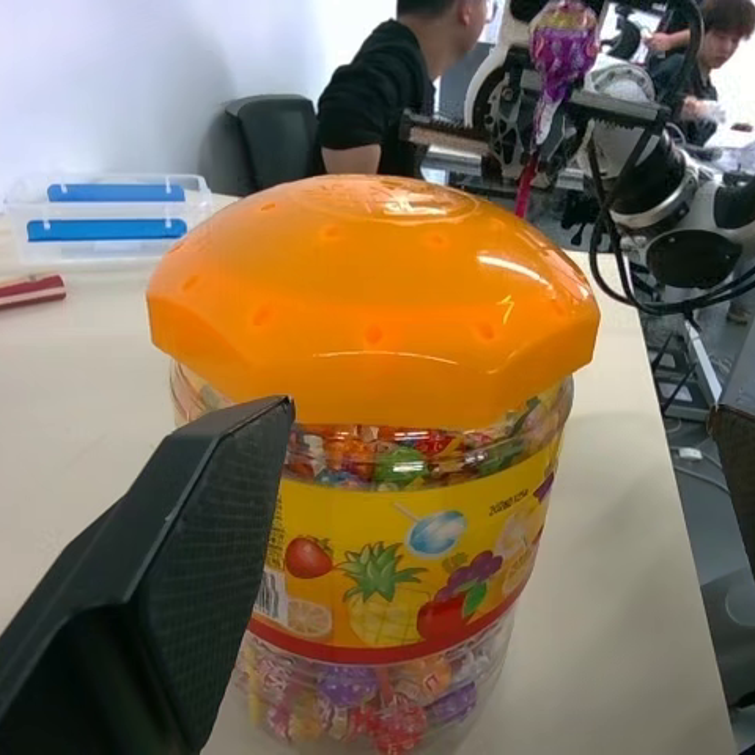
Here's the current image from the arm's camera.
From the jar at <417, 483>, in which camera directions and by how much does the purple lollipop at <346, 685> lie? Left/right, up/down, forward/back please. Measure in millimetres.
Left by 26 mm, down by 73 mm, forward by 44 mm
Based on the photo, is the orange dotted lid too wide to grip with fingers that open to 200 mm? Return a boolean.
False
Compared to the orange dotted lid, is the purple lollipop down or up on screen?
Down
